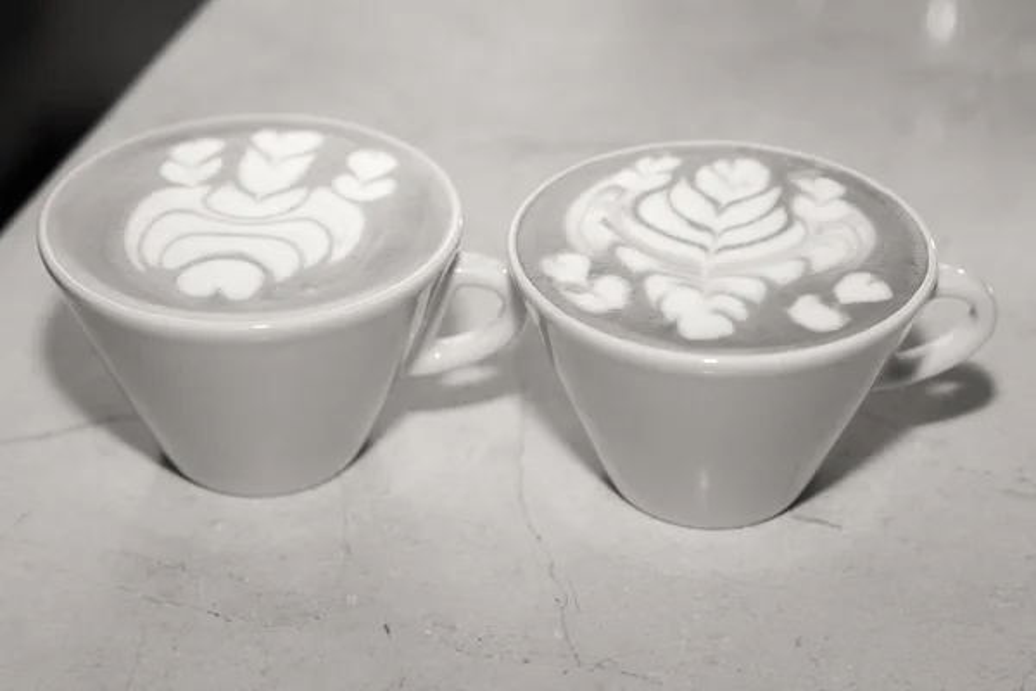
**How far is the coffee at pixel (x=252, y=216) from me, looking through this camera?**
47.6cm

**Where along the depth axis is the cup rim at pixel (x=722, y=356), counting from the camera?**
41.8cm

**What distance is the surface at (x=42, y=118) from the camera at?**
61.2cm

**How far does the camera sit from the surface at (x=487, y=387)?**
52.3cm

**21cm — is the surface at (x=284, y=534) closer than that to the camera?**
No

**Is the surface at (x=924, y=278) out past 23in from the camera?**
No

